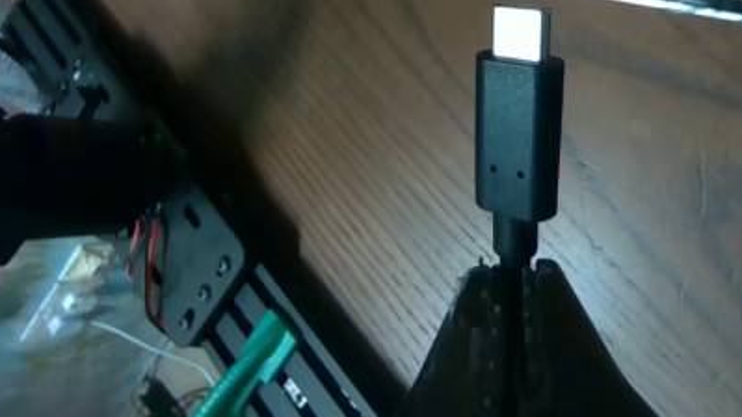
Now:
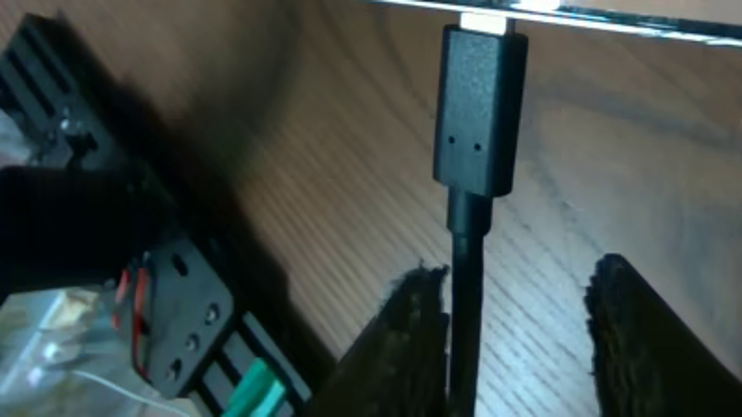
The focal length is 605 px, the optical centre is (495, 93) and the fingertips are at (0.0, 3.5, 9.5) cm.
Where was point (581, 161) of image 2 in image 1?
[597, 119]
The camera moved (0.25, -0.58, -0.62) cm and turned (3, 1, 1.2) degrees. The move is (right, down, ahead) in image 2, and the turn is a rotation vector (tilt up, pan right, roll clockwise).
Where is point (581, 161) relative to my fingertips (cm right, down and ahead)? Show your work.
Match in image 1: (597, 119)
Lens distortion: small
Corrected for the turn = (597, 119) rotated by (-3, -1, -1.2) degrees = (587, 149)
Disparity in y = 149 - 161 = -12 px
Pixels from centre = 149 - 93 = 56 px
Depth = (focal length · move down - pixels from centre · move ahead) / disparity = (605 · (-0.58) - 56 · (-0.62)) / (-12) = (-350.9 - (-34.72)) / (-12) = -316.18 / (-12) = 26.3 cm
Right of the camera = (x - centre x) · depth / focal length = (581 - 495) · 26.3 / 605 = 3.7 cm
Down from the camera = (y - centre y) · depth / focal length = (161 - 93) · 26.3 / 605 = 3.0 cm
From the fingertips = (right, down, depth) - fingertips = (3.7, 3.0, 26.3) - (0.0, 3.5, 9.5) = (3.7, -0.5, 16.8) cm
Would the fingertips close on that exact spot? no
